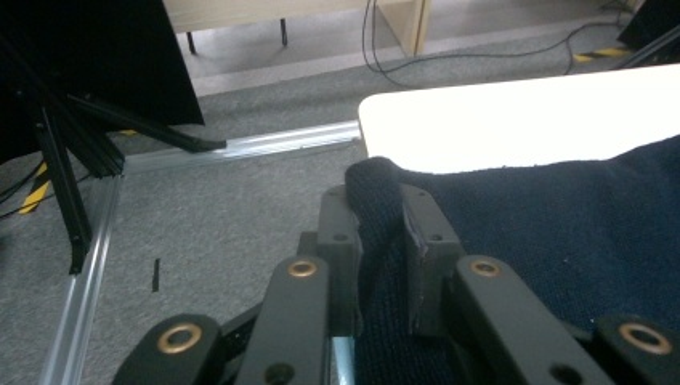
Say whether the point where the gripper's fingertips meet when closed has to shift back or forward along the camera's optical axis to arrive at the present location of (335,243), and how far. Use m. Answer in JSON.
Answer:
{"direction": "back", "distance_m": 0.032}

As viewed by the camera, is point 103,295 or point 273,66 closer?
point 103,295

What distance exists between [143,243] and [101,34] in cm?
55.4

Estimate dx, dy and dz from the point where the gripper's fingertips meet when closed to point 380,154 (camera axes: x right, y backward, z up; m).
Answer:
(0.027, -0.202, 0.040)

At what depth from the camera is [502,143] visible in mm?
318

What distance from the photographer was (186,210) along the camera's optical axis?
1.051m

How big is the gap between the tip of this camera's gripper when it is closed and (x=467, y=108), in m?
0.279

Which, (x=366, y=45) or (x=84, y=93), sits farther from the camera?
(x=366, y=45)

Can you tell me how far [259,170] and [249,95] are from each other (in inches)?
15.31

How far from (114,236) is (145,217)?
0.312ft

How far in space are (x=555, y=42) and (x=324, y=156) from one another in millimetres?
1210

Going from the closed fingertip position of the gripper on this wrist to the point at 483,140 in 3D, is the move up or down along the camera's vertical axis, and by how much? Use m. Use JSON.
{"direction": "up", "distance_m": 0.054}

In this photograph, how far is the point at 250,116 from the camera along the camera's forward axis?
1.283 meters

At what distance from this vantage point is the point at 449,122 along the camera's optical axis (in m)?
0.337

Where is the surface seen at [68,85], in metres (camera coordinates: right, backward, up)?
(-0.723, -0.917, 0.282)

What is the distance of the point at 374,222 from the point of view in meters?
0.098

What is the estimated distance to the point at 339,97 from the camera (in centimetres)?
134.3

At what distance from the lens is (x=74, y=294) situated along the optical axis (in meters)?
0.901

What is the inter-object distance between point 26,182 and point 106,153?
0.310m

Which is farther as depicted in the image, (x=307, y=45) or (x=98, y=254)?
(x=307, y=45)

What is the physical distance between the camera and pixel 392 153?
0.315 metres

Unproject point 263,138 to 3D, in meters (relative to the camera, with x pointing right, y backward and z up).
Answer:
(-0.260, -1.195, 0.182)

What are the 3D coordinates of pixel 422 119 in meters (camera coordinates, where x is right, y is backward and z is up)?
(0.081, -0.339, 0.071)

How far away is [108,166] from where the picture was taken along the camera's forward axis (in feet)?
3.569

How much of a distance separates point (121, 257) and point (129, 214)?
0.145m
